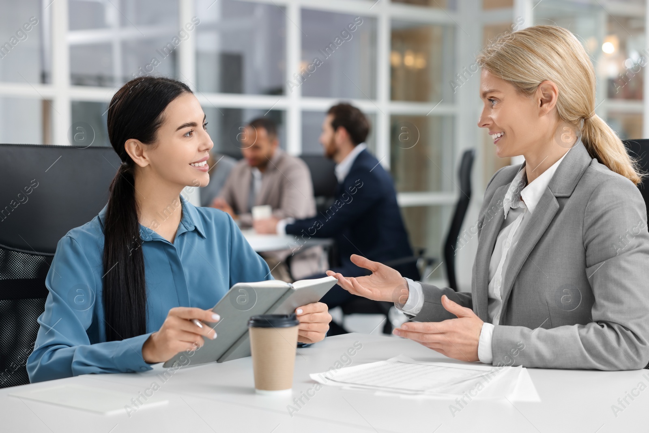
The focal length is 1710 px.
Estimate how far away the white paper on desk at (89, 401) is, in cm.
286.3
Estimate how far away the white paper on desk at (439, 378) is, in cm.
294.7
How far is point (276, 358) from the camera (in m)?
2.842
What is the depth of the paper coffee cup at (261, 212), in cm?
679.7
